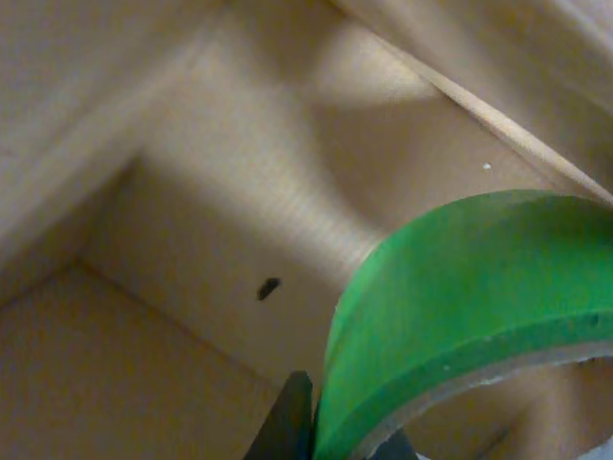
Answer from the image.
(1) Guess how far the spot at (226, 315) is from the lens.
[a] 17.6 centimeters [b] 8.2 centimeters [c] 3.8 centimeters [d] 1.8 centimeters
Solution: a
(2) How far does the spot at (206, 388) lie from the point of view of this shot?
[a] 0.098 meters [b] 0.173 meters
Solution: b
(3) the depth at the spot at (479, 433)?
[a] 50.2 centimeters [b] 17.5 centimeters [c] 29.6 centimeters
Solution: b
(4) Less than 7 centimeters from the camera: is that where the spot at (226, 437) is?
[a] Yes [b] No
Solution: b
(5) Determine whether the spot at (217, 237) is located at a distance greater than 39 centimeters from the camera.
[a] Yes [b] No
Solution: b
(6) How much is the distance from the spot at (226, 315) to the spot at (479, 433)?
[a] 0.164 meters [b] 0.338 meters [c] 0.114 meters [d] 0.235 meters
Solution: c
